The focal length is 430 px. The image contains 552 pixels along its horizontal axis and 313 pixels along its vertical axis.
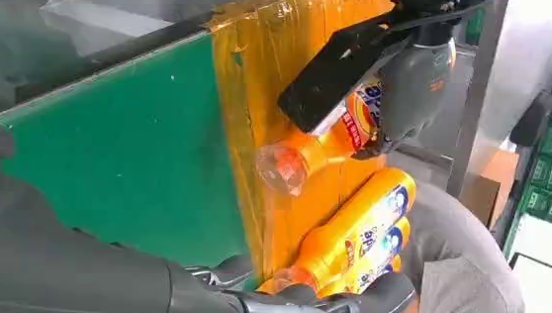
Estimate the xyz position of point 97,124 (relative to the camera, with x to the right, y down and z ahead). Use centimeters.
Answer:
(-13.0, -2.3, 32.3)

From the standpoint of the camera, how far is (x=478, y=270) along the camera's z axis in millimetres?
814

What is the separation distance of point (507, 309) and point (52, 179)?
32.66 inches

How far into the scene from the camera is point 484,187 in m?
1.287

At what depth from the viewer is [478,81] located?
3.402 ft

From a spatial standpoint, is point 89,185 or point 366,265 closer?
point 89,185

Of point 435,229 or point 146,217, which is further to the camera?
point 435,229

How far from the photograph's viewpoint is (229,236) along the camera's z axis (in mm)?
480

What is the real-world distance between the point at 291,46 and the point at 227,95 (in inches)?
3.71

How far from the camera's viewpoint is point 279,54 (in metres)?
0.442

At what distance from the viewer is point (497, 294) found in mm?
796

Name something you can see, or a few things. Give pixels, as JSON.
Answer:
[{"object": "held bottle", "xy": [322, 144]}]

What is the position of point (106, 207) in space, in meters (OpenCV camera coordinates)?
(-0.135, 0.041, 0.350)

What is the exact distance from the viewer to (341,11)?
49.4 cm

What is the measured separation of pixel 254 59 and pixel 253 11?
44 mm

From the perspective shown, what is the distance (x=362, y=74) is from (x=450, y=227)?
0.623 metres

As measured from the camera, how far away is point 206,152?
41.3 centimetres

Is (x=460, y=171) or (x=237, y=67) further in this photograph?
(x=460, y=171)
